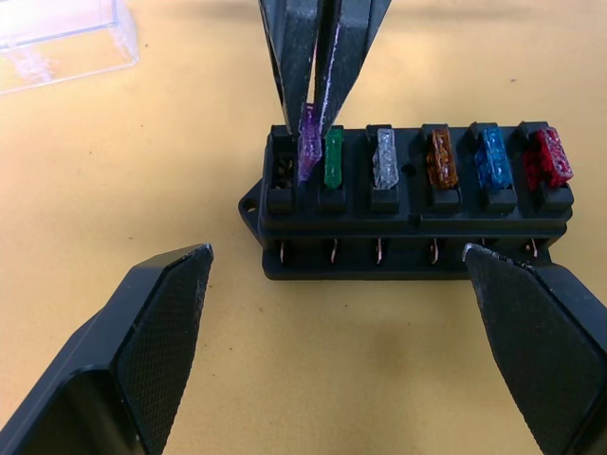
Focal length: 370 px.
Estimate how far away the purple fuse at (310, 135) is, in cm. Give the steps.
Real size ≈ 2.1 cm
Opposite edges: (310, 103), (310, 176)
Size in the image = 176 - 103 = 73 px
Depth = focal length · real size / size in the image = 370 · 2.1 / 73 = 10.6 cm
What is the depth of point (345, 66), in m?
0.093
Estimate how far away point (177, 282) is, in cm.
7.6
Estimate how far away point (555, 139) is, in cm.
11.1
